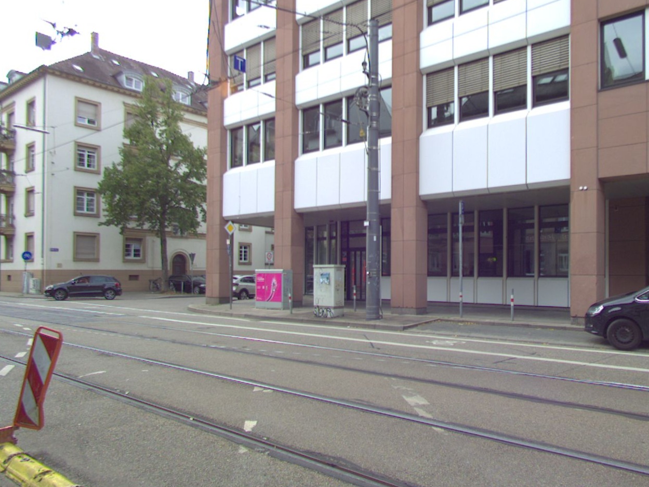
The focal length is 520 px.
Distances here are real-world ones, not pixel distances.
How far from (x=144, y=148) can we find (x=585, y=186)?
29.4m

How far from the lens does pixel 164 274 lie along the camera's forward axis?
126 feet

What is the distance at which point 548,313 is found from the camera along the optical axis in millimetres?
16502

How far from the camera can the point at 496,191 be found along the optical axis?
15.0 metres

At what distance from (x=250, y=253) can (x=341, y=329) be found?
37.0 m

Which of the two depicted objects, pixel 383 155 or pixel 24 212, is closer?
pixel 383 155

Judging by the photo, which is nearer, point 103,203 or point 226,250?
point 226,250

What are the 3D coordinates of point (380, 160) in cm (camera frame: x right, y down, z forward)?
(197, -278, 1789)

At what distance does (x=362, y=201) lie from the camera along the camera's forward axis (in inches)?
726

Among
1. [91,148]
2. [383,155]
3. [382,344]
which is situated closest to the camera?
[382,344]

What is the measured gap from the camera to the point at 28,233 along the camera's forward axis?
131ft

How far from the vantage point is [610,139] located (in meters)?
12.6

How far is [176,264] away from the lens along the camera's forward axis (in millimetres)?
44745

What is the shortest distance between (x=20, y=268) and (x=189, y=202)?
14.6 meters

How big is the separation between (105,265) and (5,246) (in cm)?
933

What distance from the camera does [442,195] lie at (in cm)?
1620

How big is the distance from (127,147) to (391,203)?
99.5ft

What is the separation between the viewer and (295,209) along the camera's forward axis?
68.4 feet

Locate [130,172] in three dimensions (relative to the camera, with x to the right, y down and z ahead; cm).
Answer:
(-1298, -459, 3666)

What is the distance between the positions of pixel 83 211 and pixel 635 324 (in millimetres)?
38237

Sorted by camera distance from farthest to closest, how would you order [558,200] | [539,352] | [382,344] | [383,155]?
[383,155] > [558,200] > [382,344] > [539,352]

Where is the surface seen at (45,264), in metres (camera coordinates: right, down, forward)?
(-18.98, 1.44, 37.61)
